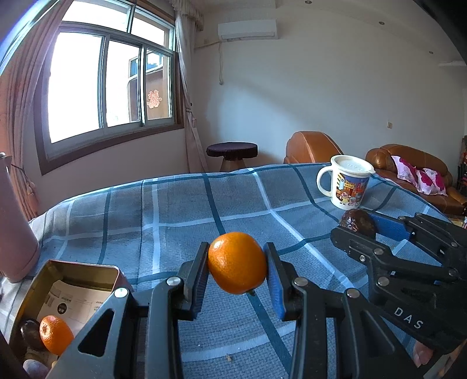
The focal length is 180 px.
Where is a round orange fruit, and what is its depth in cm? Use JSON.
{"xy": [237, 265], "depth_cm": 9.4}
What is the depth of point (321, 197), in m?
0.38
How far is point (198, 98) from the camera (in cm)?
226.0
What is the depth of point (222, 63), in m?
1.96
